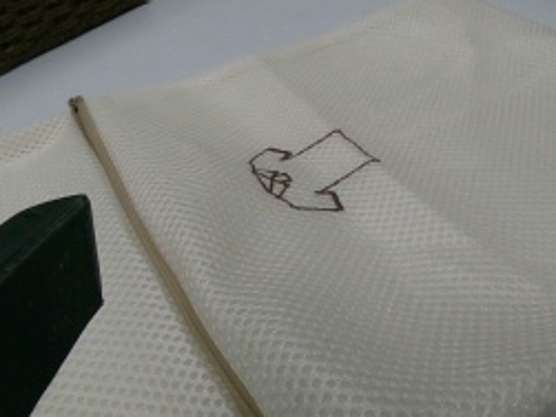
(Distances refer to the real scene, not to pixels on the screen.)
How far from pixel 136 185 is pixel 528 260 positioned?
6.82 inches

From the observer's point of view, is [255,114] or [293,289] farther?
[255,114]

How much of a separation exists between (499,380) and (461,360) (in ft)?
0.045

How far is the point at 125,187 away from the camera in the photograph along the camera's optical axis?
0.228 metres

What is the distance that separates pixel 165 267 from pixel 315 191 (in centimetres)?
7.9

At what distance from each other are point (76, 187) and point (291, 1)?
0.293m

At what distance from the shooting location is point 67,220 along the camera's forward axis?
0.268 feet

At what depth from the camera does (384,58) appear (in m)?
0.320

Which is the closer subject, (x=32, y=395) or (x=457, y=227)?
(x=32, y=395)

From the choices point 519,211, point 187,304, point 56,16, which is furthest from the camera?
point 56,16

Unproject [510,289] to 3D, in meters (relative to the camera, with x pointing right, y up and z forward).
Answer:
(0.087, -0.030, 0.179)

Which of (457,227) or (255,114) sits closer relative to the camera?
(457,227)

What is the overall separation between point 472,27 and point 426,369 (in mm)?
266

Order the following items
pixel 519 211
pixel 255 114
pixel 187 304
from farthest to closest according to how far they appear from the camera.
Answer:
pixel 255 114 → pixel 519 211 → pixel 187 304

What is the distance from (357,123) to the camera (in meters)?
0.270

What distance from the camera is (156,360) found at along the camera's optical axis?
165 millimetres

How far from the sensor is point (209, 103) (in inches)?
11.89

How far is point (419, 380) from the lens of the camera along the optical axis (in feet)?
0.485

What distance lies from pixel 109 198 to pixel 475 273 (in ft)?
0.540

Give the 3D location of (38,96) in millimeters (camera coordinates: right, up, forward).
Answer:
(-175, 82, 354)

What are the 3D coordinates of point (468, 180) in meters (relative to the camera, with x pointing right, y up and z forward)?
(0.090, 0.013, 0.225)

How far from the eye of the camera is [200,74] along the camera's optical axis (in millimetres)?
350

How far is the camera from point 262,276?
0.183m
